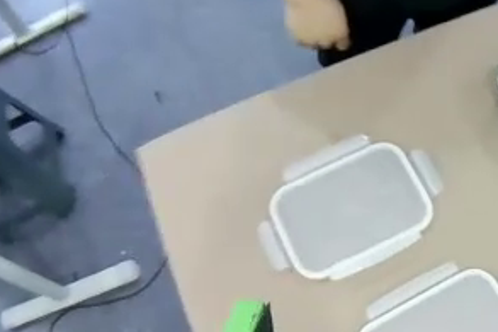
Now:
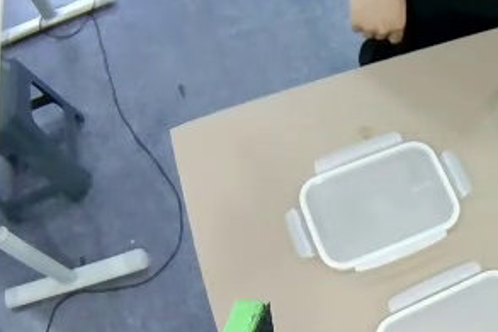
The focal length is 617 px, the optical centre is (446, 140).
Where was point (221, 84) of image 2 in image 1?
[198, 87]
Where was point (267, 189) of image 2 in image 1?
[237, 202]
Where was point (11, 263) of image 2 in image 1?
[3, 285]
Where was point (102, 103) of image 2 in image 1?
[82, 116]
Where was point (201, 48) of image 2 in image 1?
[176, 53]
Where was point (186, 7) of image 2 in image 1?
[158, 13]
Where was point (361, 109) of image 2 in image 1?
[326, 113]
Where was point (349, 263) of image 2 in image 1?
[324, 272]
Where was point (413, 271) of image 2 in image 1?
[389, 275]
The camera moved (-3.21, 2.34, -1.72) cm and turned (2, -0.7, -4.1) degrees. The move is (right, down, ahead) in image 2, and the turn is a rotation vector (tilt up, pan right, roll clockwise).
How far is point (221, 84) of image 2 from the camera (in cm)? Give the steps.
Same point in image 1: (198, 87)
Lens distortion: too large to triangulate
Estimated depth: about 185.7 cm
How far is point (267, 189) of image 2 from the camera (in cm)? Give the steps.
Same point in image 1: (237, 202)
Lens distortion: too large to triangulate
Estimated depth: about 77.5 cm
